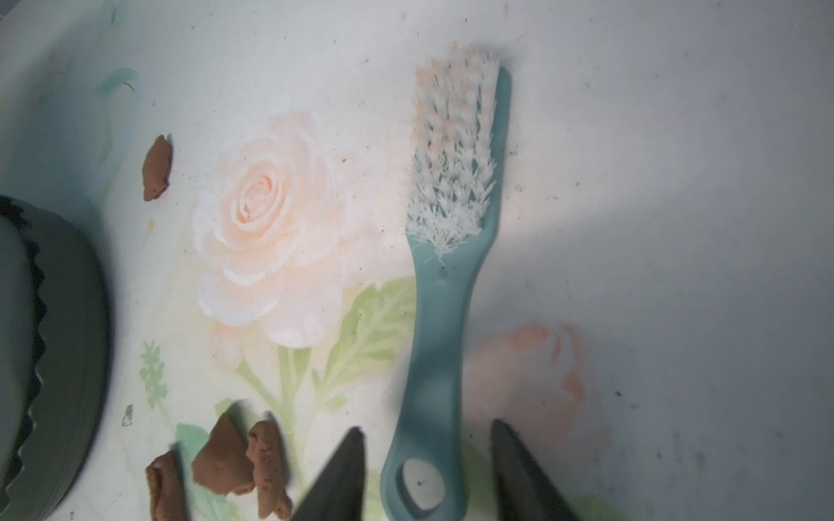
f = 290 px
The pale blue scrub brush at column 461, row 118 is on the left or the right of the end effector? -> right
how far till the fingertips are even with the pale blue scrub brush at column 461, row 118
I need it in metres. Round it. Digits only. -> 0.06
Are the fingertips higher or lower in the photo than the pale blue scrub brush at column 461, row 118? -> lower
